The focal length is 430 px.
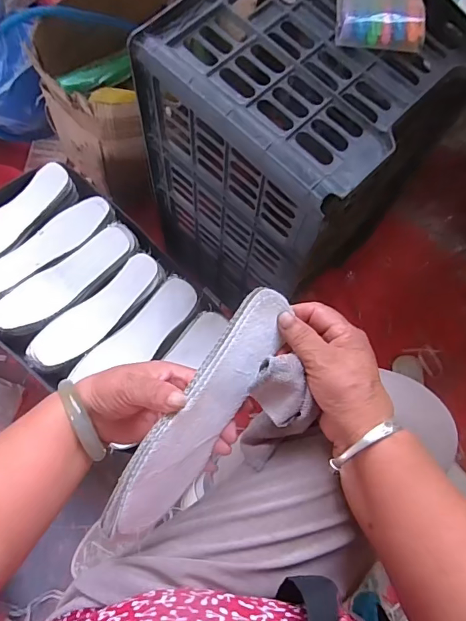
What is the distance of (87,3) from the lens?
0.783 meters

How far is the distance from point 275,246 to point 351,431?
296mm

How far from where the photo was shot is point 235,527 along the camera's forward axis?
34.6 centimetres

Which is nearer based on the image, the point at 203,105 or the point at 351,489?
the point at 351,489

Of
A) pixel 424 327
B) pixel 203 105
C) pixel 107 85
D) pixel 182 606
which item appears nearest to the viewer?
pixel 182 606

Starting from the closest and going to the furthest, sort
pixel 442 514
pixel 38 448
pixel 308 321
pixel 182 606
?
pixel 182 606, pixel 442 514, pixel 38 448, pixel 308 321

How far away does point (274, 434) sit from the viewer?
1.264 ft

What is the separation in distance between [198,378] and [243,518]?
0.128 metres

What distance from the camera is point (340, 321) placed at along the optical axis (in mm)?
357

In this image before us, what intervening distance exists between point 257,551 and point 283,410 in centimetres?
11.7

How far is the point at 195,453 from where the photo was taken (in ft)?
1.129

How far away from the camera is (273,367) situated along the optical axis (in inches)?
12.72

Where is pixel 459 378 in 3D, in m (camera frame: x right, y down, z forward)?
(0.447, 0.136, 0.860)

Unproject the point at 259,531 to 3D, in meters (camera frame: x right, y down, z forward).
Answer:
(0.021, 0.181, 0.339)

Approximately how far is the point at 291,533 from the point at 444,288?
0.755m

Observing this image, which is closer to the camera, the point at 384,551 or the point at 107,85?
the point at 384,551

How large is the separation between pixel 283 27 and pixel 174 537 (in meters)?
0.523

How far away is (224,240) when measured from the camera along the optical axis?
664mm

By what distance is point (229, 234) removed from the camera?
639mm

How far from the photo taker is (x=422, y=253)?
95.9 cm

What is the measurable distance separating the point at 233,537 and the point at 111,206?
1.834ft

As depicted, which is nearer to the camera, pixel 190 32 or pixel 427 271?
pixel 190 32

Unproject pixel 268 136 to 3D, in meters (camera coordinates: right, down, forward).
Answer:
(0.033, -0.164, 0.431)
